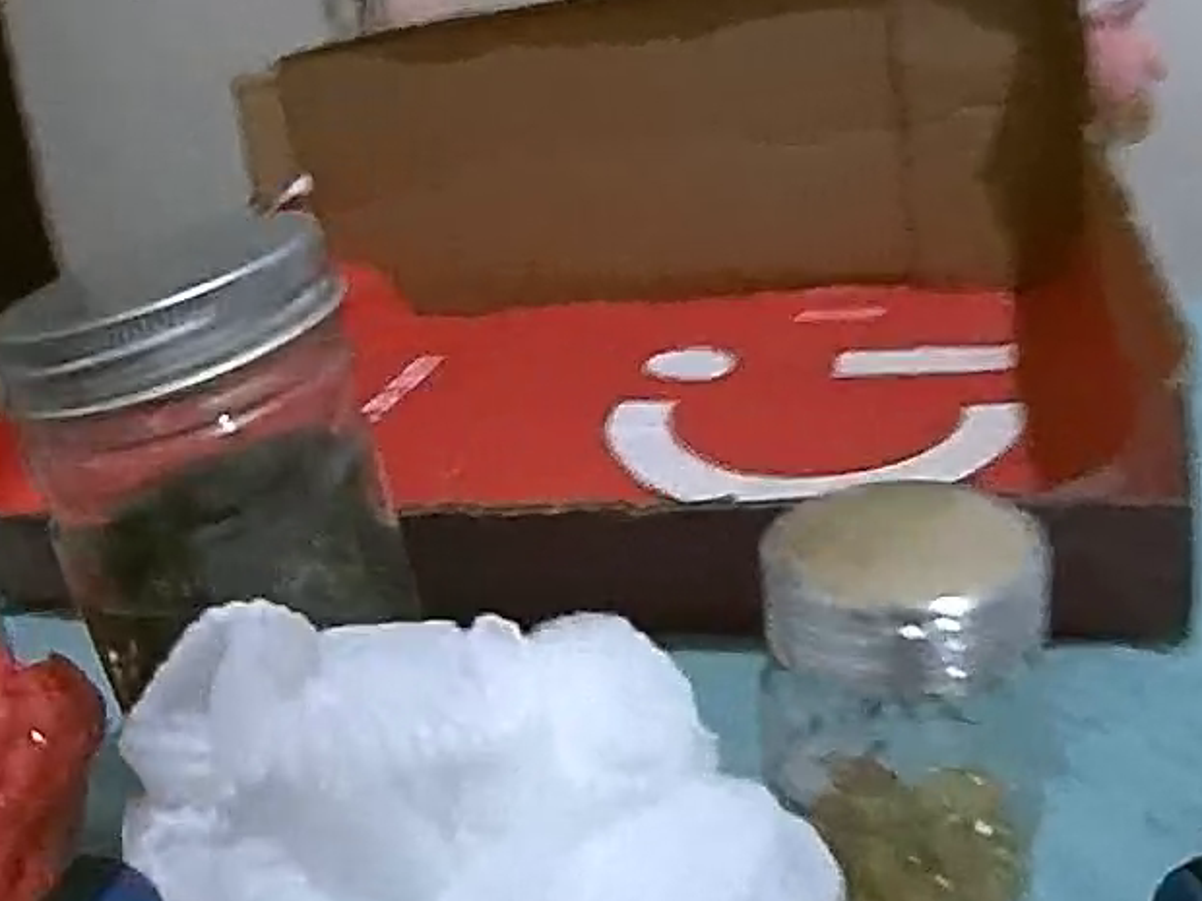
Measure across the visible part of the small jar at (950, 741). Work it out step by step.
Real size ≈ 4.4 cm
Edge pixels: (763, 748), (1054, 738)
Apparent size = √((1054 − 763)² + (748 − 738)²) = 291 px
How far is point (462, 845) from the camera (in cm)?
12.1
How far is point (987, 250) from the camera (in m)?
0.47
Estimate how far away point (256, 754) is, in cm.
12.0
